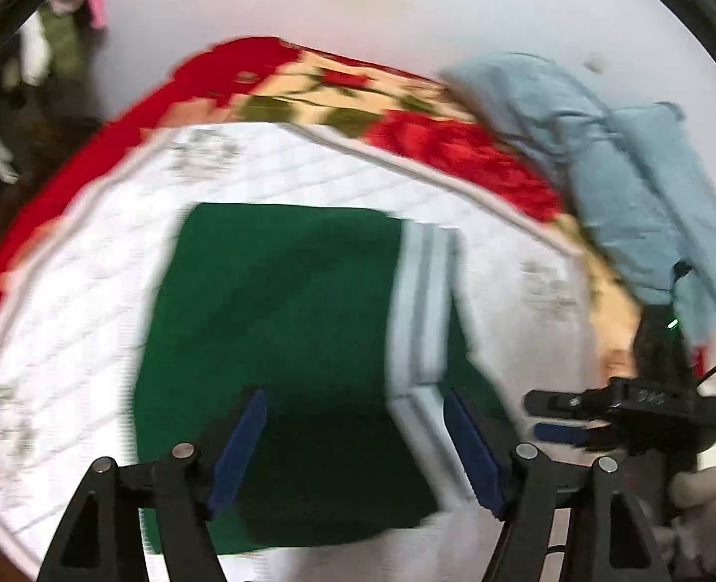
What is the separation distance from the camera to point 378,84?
0.669m

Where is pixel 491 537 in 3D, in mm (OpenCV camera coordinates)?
(125, 224, 192)

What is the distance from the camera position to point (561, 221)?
0.519 meters

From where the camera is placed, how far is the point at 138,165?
1.128 ft

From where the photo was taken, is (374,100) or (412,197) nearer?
(412,197)

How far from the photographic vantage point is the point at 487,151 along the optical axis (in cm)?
58.8

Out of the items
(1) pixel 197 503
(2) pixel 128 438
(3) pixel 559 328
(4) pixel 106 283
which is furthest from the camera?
(3) pixel 559 328

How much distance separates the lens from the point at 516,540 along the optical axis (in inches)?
1.51

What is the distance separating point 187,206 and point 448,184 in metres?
0.390

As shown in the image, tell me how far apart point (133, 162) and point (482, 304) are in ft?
1.747

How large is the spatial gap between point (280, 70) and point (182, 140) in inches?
15.73

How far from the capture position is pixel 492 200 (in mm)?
473

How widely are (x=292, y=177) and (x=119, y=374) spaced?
316 mm

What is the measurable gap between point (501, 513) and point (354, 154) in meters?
0.483

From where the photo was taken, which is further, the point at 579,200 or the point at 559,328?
the point at 579,200

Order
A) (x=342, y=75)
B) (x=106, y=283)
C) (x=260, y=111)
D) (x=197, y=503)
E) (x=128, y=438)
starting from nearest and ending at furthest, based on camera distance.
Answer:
1. (x=197, y=503)
2. (x=128, y=438)
3. (x=106, y=283)
4. (x=260, y=111)
5. (x=342, y=75)

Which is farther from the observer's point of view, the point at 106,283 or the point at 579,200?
the point at 579,200

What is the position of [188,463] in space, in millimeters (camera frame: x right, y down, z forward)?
(-42, 42, 58)

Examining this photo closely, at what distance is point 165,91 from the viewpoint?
18.46 inches

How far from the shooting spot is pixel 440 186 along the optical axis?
0.465 m

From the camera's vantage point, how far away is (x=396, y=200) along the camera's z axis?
40.5 centimetres

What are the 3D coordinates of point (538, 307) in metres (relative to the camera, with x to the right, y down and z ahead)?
(0.244, 0.019, 0.363)

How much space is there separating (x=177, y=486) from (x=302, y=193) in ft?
1.188
